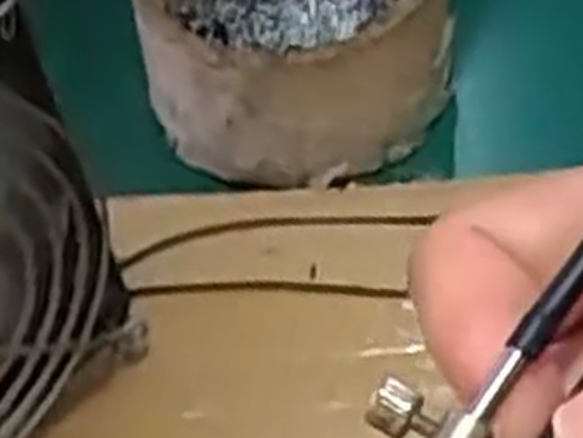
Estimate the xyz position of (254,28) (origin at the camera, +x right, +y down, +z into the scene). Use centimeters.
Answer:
(-1.1, -5.5, 38.4)

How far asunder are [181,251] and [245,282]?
0.068 ft

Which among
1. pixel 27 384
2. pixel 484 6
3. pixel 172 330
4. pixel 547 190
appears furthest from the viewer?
pixel 484 6

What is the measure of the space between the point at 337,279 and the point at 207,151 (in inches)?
2.30

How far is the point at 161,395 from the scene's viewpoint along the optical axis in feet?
1.060

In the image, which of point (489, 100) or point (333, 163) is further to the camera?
point (489, 100)

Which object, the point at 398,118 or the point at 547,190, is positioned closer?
the point at 547,190

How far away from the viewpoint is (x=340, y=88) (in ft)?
1.122

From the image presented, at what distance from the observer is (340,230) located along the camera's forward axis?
34.8cm

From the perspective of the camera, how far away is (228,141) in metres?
0.359

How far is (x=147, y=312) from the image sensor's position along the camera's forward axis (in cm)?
33.9

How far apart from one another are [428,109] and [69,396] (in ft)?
0.414

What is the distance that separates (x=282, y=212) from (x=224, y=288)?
0.092ft

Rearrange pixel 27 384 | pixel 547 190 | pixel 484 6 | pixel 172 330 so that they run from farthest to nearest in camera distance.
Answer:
pixel 484 6, pixel 172 330, pixel 27 384, pixel 547 190

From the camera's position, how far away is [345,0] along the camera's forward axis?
39.3cm

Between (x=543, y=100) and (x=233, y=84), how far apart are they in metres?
0.239

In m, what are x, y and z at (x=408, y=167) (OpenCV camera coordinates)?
(0.033, -0.014, 0.373)

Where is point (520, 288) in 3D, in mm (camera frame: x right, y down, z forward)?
(37, 11, 212)

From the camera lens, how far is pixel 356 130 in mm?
355

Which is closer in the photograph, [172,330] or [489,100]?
[172,330]

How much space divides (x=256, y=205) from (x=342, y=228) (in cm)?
2.7

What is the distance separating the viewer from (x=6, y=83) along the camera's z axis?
27.6 cm

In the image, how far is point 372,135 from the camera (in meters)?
0.359
